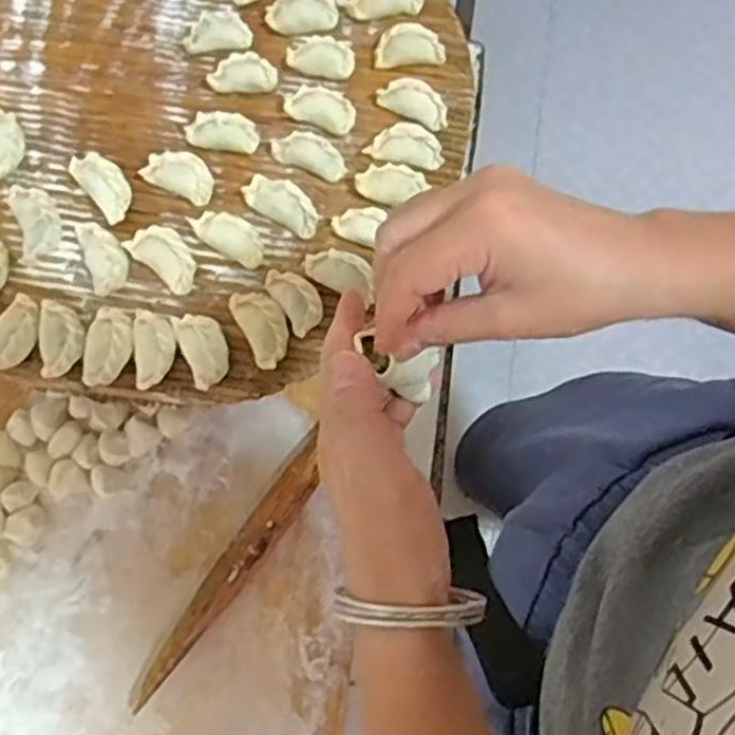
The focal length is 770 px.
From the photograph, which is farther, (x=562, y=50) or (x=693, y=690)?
(x=562, y=50)

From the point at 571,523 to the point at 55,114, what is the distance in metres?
0.495

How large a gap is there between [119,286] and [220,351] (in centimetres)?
9.5

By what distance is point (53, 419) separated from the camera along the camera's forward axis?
0.651 m

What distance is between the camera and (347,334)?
342 mm

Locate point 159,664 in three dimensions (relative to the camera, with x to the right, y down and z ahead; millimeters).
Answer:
(-159, 227, 605)

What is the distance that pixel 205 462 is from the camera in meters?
0.650

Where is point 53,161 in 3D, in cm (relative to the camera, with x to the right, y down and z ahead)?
(-24.5, -16.2, 60.2)

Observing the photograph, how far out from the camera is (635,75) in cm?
149.0

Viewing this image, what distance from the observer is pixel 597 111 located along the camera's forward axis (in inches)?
58.32

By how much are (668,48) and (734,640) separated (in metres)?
1.531

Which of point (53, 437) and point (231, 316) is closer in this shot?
point (231, 316)

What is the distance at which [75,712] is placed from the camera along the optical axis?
2.048 ft

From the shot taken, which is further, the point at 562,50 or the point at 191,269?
the point at 562,50

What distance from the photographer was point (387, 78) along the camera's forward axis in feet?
1.971

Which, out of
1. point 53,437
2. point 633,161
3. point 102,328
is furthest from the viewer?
point 633,161

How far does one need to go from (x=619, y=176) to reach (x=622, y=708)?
130.9 centimetres

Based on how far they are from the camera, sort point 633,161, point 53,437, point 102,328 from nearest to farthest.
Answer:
point 102,328 → point 53,437 → point 633,161

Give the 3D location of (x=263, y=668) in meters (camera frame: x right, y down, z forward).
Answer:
(-0.082, 0.239, 0.624)

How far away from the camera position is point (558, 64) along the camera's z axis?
147.9 centimetres

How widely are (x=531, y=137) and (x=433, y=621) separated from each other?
1.351 m

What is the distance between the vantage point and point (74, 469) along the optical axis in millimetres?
639

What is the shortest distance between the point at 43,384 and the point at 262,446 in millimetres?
175
